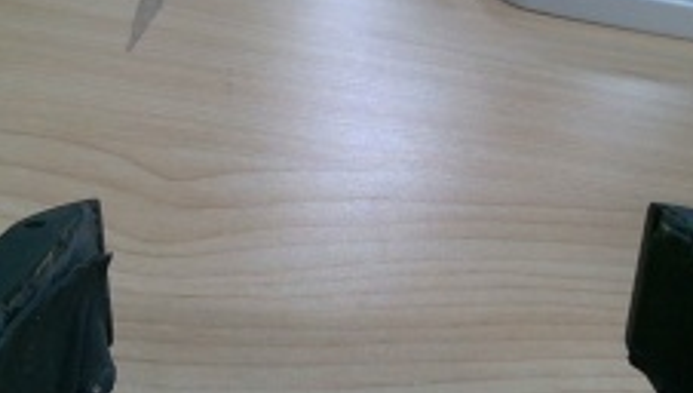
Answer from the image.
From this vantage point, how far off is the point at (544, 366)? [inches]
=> 6.2 inches
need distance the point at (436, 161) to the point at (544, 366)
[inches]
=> 3.1 inches
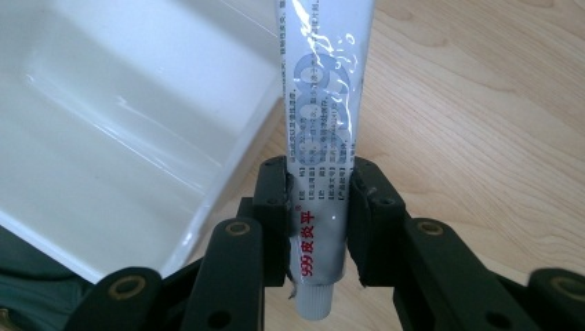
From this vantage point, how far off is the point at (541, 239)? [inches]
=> 9.7 inches
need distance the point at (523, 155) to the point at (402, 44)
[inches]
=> 5.2 inches
